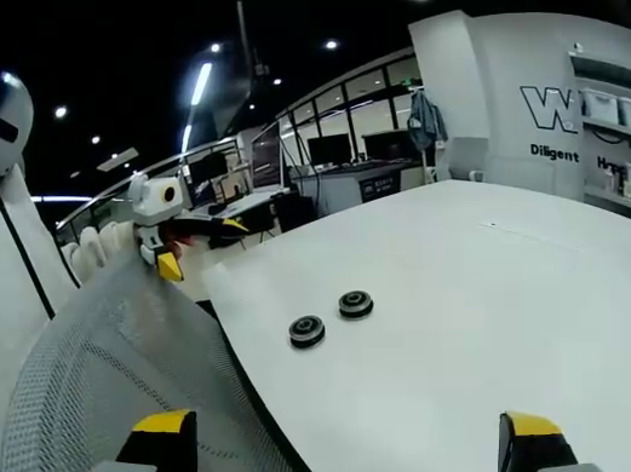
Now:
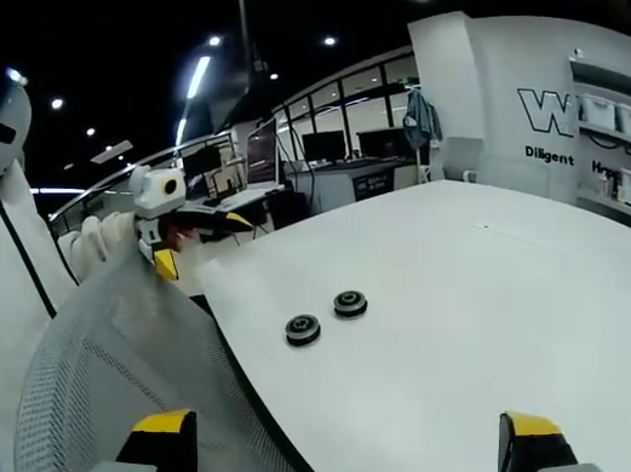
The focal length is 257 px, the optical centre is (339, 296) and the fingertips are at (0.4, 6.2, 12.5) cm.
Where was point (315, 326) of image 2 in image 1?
[319, 327]
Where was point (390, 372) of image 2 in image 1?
[396, 373]
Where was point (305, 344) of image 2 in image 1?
[309, 346]
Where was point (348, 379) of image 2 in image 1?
[352, 381]
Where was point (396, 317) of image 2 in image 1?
[401, 317]
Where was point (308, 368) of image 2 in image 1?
[312, 370]
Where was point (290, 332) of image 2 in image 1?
[293, 333]
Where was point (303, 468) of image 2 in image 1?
out of view
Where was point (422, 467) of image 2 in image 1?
[428, 471]
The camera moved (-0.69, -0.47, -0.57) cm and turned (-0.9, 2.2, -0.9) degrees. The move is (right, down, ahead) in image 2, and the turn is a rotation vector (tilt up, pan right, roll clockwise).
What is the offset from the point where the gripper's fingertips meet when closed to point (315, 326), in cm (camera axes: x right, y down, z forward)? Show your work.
Match in image 1: (319, 327)
Lens distortion: small
With the camera's turn undone = (319, 327) rotated by (0.9, -2.2, 0.9) degrees = (309, 323)
Parallax in x = 309 − 315 = -6 px, too small to triangulate
Depth ≈ 30.9 cm
Right of the camera = (x − centre x) × depth / focal length = (315 − 339) × 30.9 / 257 = -2.9 cm
Down from the camera = (y − centre y) × depth / focal length = (326 − 296) × 30.9 / 257 = 3.6 cm
From the fingertips = (right, down, depth) − fingertips = (-2.9, 3.6, 30.9) − (0.4, 6.2, 12.5) = (-3.3, -2.6, 18.4) cm
Is that point where the fingertips would close? no
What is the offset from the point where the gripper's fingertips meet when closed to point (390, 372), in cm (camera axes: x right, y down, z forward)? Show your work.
Match in image 1: (396, 373)
Lens distortion: small
With the camera's turn undone = (396, 373) rotated by (0.9, -2.2, 0.9) degrees = (384, 369)
Parallax in x = 384 − 390 = -6 px, too small to triangulate
Depth ≈ 25.2 cm
Right of the camera ≈ 5.3 cm
Down from the camera ≈ 7.8 cm
From the fingertips = (right, down, depth) − fingertips = (5.3, 7.8, 25.2) − (0.4, 6.2, 12.5) = (4.9, 1.6, 12.7) cm
Is that point where the fingertips would close? no
